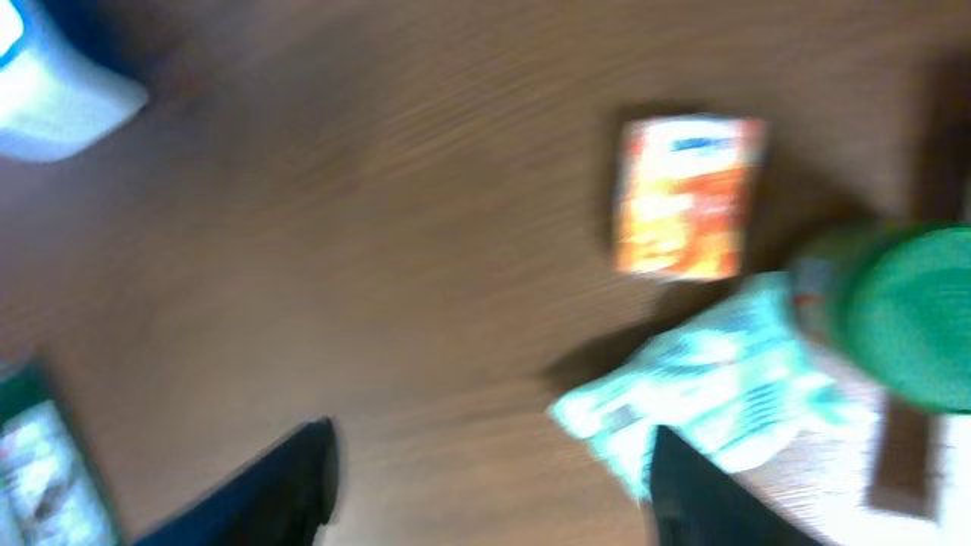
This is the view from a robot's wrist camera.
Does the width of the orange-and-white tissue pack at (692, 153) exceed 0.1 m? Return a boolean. False
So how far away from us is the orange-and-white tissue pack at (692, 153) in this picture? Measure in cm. 23.4 cm.
